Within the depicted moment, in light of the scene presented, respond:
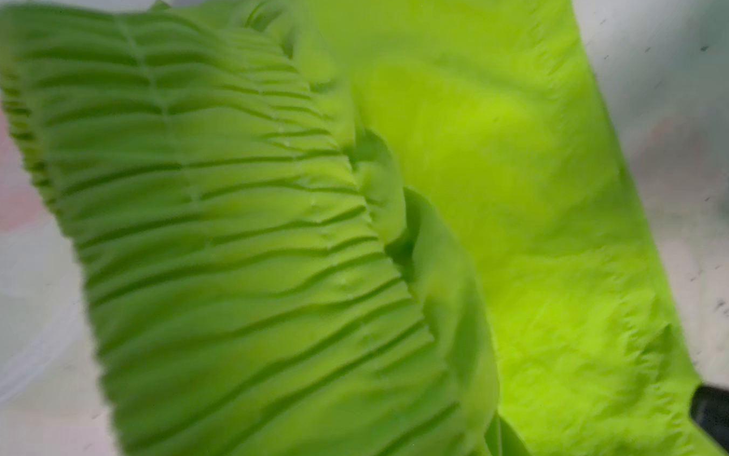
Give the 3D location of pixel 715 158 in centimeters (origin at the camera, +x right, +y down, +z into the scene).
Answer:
(19.0, -3.5, 18.9)

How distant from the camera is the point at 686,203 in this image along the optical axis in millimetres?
193

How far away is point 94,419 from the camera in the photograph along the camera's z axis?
0.815 ft

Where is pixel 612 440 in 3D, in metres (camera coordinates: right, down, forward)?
(0.140, 0.111, 0.200)

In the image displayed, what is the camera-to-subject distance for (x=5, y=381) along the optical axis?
25.2 centimetres

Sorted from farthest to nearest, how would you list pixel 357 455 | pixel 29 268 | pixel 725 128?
1. pixel 29 268
2. pixel 725 128
3. pixel 357 455

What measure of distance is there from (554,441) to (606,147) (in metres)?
0.156

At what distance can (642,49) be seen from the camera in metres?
0.187

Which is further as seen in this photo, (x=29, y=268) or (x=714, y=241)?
(x=29, y=268)

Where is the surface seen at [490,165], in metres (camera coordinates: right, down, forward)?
(0.070, -0.032, 0.197)

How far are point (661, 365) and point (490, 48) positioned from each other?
0.617 ft

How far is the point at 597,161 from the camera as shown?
0.193 meters

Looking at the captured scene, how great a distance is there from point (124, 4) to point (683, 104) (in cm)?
31.7

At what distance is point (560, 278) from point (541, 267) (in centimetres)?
1.2

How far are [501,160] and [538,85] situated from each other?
42 millimetres

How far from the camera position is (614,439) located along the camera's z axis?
0.200 meters

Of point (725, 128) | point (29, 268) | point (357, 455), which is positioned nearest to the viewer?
point (357, 455)

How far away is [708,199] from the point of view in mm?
192

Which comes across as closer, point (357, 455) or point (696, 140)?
point (357, 455)

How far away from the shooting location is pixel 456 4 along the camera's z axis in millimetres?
186

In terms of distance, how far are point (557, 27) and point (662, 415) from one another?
206 millimetres

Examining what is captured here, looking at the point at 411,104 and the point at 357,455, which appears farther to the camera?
the point at 411,104

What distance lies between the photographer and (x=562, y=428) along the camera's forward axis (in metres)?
0.202
